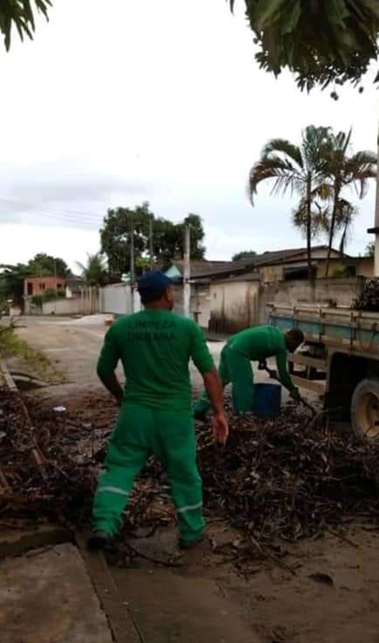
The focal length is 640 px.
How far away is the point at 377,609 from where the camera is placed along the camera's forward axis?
3.32m

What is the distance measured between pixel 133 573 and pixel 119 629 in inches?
34.3

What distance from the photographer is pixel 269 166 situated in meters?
17.0

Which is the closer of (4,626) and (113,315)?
(4,626)

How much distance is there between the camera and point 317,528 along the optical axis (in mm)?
4336

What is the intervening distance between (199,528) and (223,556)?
0.23 metres

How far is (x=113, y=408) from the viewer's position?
9.20m

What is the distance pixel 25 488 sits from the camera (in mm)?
4305

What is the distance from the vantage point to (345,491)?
486 cm

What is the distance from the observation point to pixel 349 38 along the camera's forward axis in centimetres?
199

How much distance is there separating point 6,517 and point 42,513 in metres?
0.21

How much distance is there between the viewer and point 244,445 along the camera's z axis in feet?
17.5

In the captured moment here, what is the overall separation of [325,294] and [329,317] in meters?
9.11

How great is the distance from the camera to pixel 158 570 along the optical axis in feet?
11.9

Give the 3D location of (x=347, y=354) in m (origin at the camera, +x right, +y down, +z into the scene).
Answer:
(1.75, 0.36, 7.07)

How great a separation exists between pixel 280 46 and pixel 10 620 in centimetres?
253

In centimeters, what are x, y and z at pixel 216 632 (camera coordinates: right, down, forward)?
(12, 143, 293)

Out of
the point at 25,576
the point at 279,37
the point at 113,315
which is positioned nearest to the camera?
the point at 279,37

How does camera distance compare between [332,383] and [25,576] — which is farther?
[332,383]

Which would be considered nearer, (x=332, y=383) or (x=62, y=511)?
(x=62, y=511)

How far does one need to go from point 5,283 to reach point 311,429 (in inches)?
295

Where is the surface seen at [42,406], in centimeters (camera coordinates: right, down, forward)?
(-215, 124, 928)

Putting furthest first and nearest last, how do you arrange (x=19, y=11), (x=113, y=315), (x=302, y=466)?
(x=113, y=315), (x=302, y=466), (x=19, y=11)
